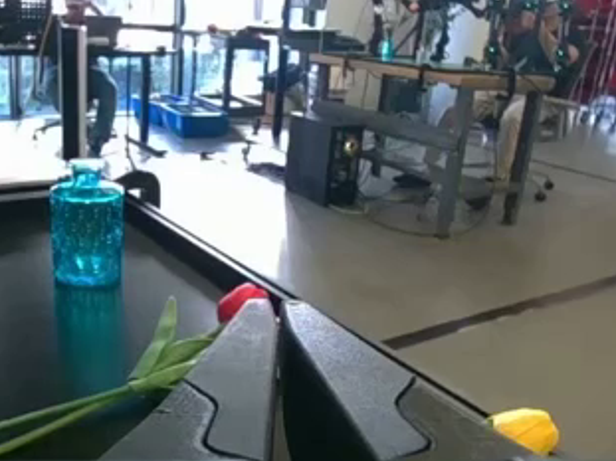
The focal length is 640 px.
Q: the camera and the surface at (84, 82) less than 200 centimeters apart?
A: no
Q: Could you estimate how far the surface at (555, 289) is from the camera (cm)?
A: around 289.0 centimeters
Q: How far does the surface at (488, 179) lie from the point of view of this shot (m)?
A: around 3.585 meters
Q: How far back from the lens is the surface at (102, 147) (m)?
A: around 4.281 meters
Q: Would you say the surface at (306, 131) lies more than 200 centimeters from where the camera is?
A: yes
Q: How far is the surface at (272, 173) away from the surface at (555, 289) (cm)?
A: around 208.7 centimeters
